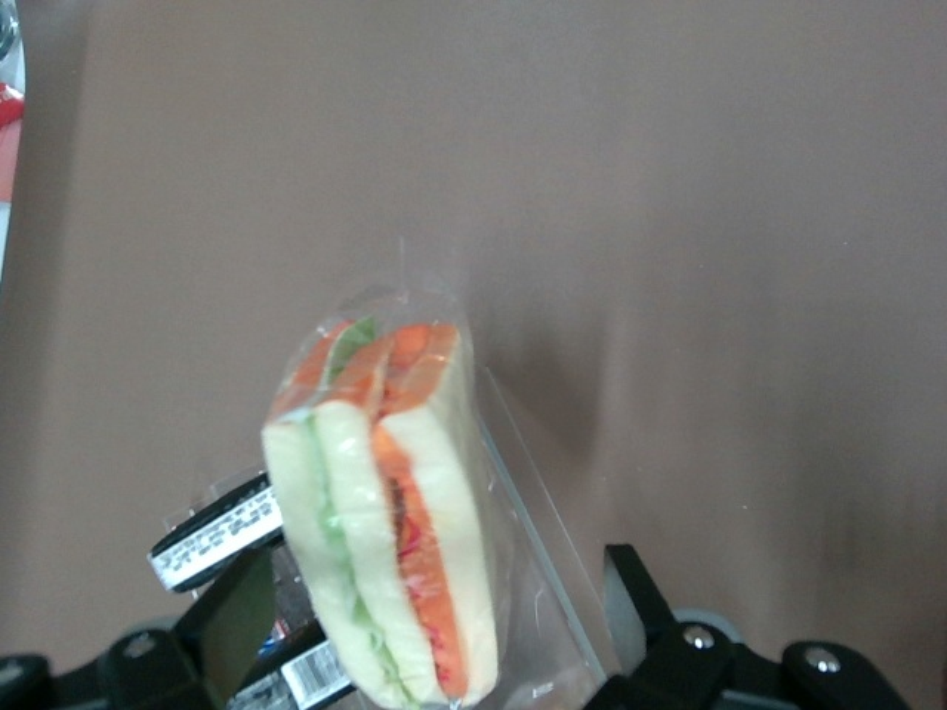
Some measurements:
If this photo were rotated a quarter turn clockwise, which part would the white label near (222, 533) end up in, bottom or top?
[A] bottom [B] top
B

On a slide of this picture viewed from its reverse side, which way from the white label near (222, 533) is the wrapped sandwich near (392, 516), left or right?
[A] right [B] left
B

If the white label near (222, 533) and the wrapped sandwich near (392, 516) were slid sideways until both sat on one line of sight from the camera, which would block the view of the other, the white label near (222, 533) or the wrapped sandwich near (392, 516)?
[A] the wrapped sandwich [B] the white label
A

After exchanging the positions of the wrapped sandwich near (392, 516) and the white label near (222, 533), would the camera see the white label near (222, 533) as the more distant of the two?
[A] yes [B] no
B

